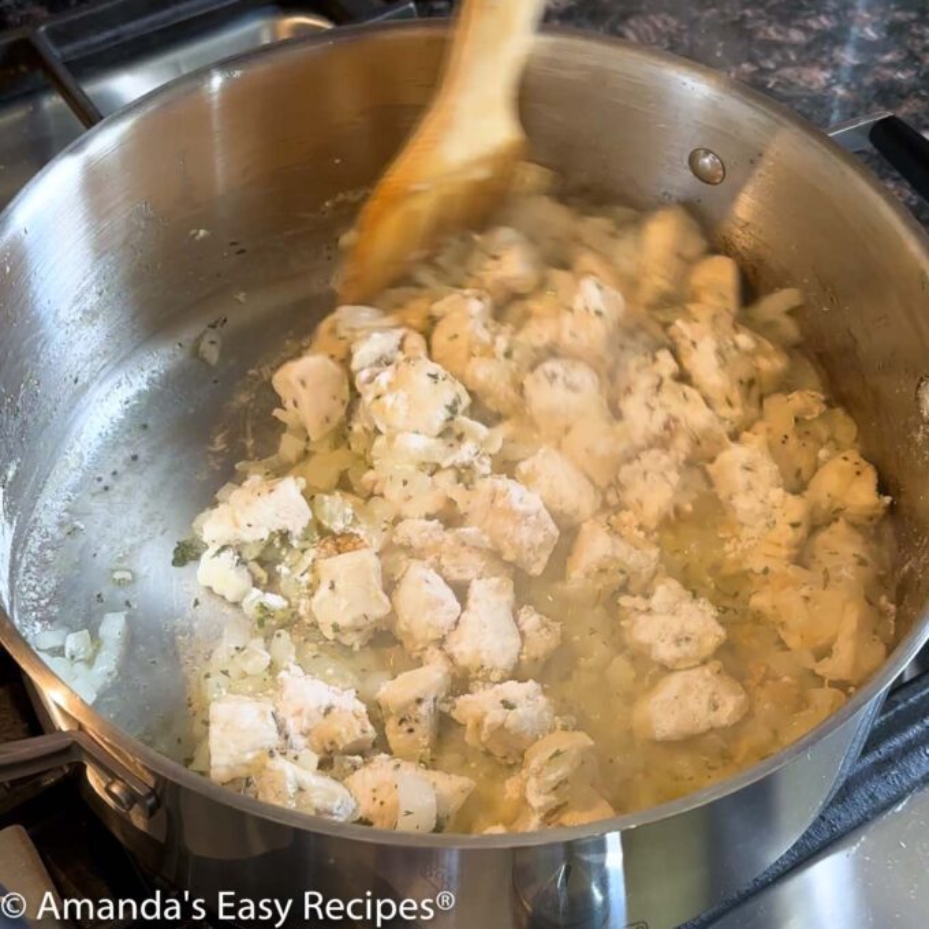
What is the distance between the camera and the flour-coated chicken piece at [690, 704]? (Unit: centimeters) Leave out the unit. 46.4
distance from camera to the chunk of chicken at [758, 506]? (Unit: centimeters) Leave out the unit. 51.0
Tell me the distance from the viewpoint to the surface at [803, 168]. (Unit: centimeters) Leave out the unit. 51.3
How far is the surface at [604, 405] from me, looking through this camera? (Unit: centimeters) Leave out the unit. 53.5
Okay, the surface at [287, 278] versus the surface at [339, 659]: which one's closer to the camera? surface at [339, 659]
